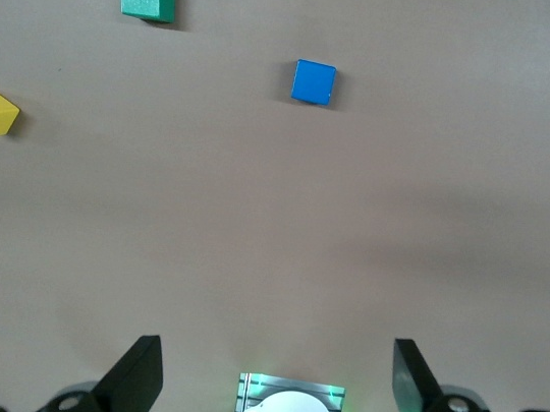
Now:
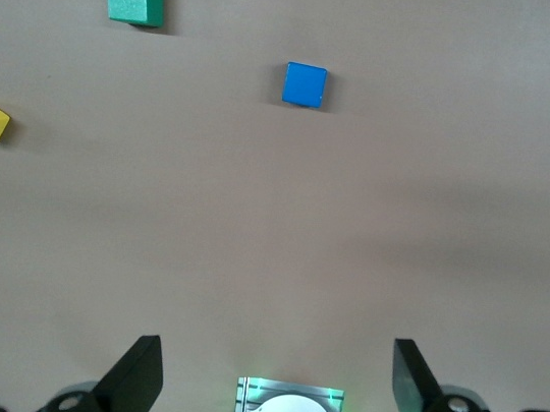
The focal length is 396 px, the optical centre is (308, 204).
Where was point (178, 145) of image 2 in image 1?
[186, 141]
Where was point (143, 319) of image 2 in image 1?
[147, 316]
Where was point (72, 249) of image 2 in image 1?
[78, 242]
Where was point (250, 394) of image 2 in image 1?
[251, 390]
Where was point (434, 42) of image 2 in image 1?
[442, 42]
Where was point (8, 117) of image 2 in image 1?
[18, 109]
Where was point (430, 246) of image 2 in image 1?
[433, 245]
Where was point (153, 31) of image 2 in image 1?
[164, 26]
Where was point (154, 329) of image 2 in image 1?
[157, 325]
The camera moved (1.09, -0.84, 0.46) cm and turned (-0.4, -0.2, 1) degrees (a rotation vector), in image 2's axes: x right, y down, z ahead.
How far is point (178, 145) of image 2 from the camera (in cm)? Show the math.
Match in image 1: (186, 141)
Lens distortion: small
With the camera's turn undone = (186, 141) rotated by (0.4, 0.2, -1) degrees = (186, 140)
Parallax in x = 186 - 178 = 8 px, too small to triangulate
Estimated depth ≈ 57.7 cm
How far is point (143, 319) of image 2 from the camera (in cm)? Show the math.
Match in image 1: (147, 316)
Lens distortion: small
With the camera's turn undone = (147, 316) rotated by (0.4, 0.2, -1) degrees = (151, 316)
Parallax in x = 151 - 143 = 8 px, too small to triangulate
Estimated depth ≈ 67.4 cm
